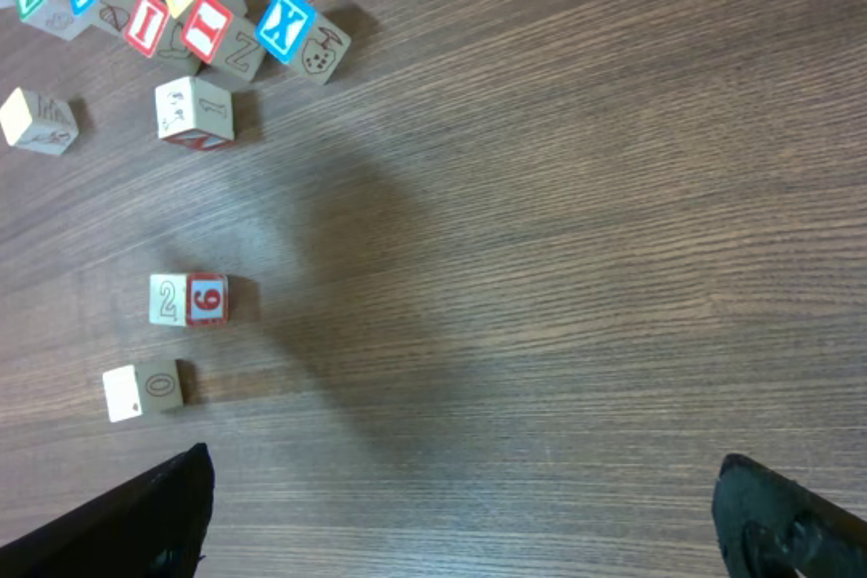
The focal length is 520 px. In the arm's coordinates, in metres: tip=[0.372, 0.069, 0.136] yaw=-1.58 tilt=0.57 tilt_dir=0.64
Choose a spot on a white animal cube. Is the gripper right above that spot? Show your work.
White animal cube: at (36, 118)
Going straight down, the gripper lands at: (584, 372)
Error right in the picture ≈ -0.358 m
Error up in the picture ≈ 0.154 m
Picture right, in the arm's axes = (cos(yaw), sin(yaw)) = (cos(-1.58), sin(-1.58)) = (-0.009, -1.000)
Picture up, in the arm's axes = (-sin(yaw), cos(yaw)) = (1.000, -0.009)
Move = error right * picture right + error up * picture up = -0.358 * (-0.009, -1.000) + 0.154 * (1.000, -0.009) = (0.157, 0.357) m
New position = tip + move = (0.372, 0.069) + (0.157, 0.357) = (0.529, 0.426) m
Length of the move = sqrt(0.157^2 + 0.357^2) = 0.390 m
Lined up (within 0.02 m)? 0.390 >= 0.02, so no
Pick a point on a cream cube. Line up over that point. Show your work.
Cream cube: at (191, 101)
Going straight down, the gripper lands at: (584, 372)
Error right in the picture ≈ -0.209 m
Error up in the picture ≈ 0.141 m
Picture right, in the arm's axes = (cos(yaw), sin(yaw)) = (cos(-1.58), sin(-1.58)) = (-0.009, -1.000)
Picture up, in the arm's axes = (-sin(yaw), cos(yaw)) = (1.000, -0.009)
Move = error right * picture right + error up * picture up = -0.209 * (-0.009, -1.000) + 0.141 * (1.000, -0.009) = (0.143, 0.208) m
New position = tip + move = (0.372, 0.069) + (0.143, 0.208) = (0.515, 0.277) m
Length of the move = sqrt(0.143^2 + 0.208^2) = 0.252 m
Lined up already (within 0.02 m)? 0.252 >= 0.02, so no
